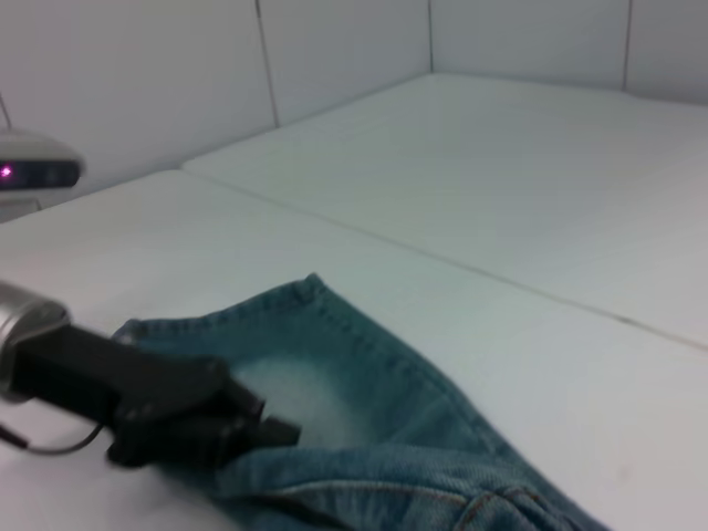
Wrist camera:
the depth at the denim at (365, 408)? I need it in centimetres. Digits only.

46.6

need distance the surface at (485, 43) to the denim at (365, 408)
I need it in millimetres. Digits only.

934

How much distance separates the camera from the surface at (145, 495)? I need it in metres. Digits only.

0.424

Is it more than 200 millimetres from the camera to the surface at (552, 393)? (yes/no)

yes

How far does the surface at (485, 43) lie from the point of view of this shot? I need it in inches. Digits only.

48.1

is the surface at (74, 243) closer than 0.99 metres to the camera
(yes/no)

yes

